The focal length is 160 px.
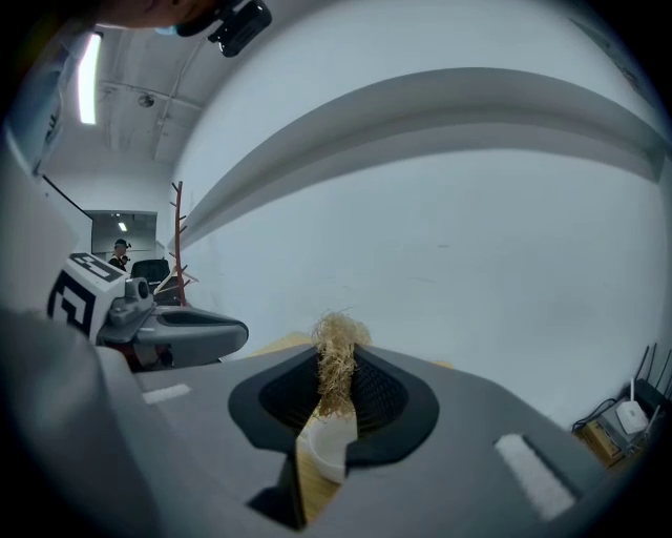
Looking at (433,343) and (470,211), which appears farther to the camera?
(433,343)

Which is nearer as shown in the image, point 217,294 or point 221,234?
point 221,234

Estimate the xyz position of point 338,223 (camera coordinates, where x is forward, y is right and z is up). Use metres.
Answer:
(0.498, 0.005, 0.135)

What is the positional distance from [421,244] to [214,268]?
131.6 cm

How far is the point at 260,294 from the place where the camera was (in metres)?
0.742

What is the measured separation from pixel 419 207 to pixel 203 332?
474 millimetres

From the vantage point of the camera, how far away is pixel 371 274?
0.463 m

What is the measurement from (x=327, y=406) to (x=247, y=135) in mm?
831

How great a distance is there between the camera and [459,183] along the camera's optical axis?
317 millimetres

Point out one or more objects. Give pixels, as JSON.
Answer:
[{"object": "white cup", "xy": [328, 447]}, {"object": "scrubber", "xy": [336, 352]}]

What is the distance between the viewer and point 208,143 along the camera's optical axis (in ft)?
2.426

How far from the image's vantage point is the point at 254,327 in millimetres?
816

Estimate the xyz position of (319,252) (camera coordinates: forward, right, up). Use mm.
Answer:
(544, -60, 44)

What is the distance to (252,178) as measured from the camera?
2.187 feet

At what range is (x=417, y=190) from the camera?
1.226 ft

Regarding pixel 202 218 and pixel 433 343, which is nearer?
pixel 433 343

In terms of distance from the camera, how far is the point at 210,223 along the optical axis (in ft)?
3.348

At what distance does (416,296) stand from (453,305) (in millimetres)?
102
